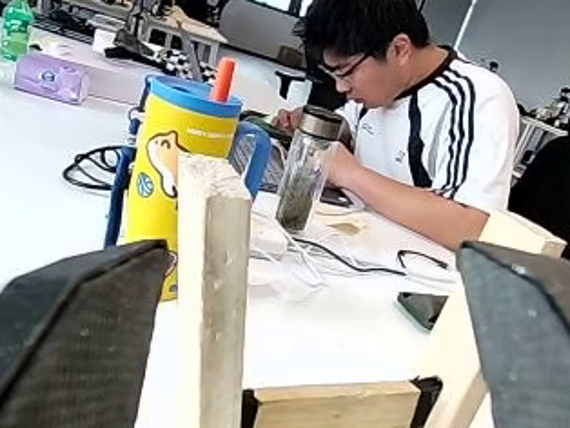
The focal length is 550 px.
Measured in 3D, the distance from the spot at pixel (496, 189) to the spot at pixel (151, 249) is 90.9 centimetres.
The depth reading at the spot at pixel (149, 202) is 49.5 centimetres.
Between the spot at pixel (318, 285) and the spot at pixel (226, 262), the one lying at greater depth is the spot at pixel (318, 285).
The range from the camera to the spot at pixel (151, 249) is 9.4 centimetres.
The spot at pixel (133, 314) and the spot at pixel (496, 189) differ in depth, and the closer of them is the spot at pixel (133, 314).
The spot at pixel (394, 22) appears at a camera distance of 99.9 centimetres.
